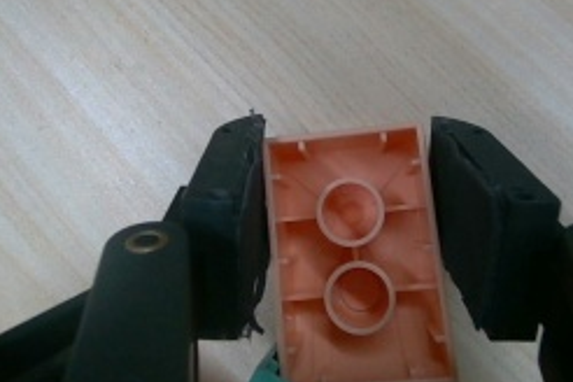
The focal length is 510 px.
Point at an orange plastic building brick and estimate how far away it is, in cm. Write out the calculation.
Location: (364, 341)
Edge pixels: (276, 269), (438, 254)
Apparent size = √((438 − 276)² + (269 − 254)²) = 163 px
True size ≈ 2.7 cm
Depth = focal length × true size / apparent size = 510 × 2.7 / 163 = 8.4 cm
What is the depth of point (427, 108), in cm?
12.4
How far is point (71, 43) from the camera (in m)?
0.138
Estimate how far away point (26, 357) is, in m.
0.061
